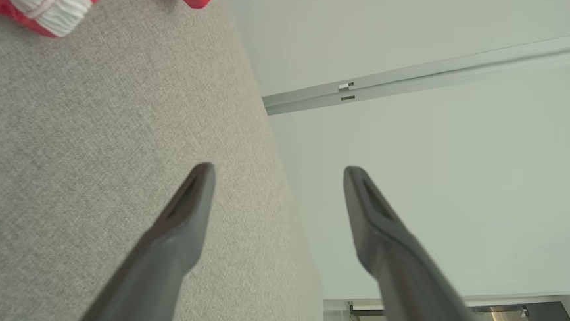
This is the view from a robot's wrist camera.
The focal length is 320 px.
**At what distance from the camera does pixel [73, 116] appear? (in m) Format: JSON**
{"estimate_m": 0.137}

**At what distance from the camera does pixel [392, 68] appear? (in m) Format: JSON**
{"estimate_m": 0.727}

**At what distance from the camera does pixel [219, 154] appear? (in m) Format: JSON**
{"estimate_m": 0.264}

**At what distance from the camera does pixel [292, 252] appear? (in m) Format: JSON**
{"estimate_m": 0.469}

**At what distance from the camera does pixel [22, 32] appear? (in m) Format: JSON**
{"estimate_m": 0.117}

**At what distance from the camera does pixel [244, 154] appear? (in m) Format: JSON**
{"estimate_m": 0.317}

